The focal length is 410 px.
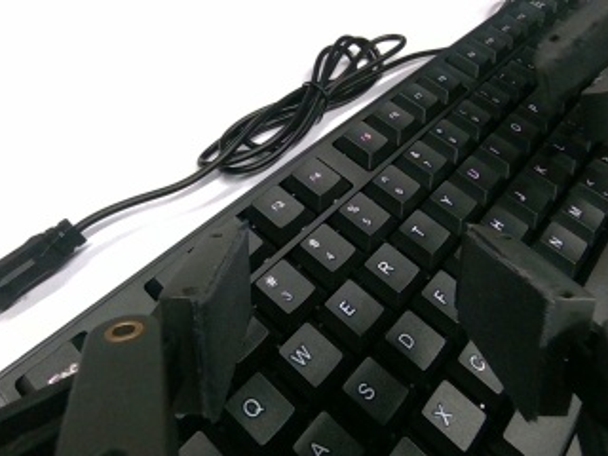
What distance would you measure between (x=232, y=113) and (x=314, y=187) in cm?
7.6

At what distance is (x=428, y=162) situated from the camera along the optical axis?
0.155m

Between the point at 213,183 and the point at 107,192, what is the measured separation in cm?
4.1

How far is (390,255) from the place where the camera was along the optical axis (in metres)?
0.132

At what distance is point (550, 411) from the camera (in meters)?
0.067

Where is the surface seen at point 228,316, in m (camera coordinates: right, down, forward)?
(-0.014, 0.017, 0.079)

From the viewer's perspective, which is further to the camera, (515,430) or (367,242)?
(367,242)

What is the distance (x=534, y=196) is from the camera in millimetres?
151

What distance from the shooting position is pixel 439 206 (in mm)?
144

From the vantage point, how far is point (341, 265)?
5.02 inches

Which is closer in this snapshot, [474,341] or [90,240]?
[474,341]

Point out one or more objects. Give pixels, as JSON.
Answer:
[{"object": "thin black cable", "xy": [297, 105]}]

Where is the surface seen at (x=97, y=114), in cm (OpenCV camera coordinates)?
(-9.3, -5.1, 19.0)

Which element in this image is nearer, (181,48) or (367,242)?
(367,242)

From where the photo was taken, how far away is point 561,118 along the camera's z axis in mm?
183

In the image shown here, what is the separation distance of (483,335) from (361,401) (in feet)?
0.128

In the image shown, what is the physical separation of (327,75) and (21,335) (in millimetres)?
162

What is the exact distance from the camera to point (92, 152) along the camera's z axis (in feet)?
0.579
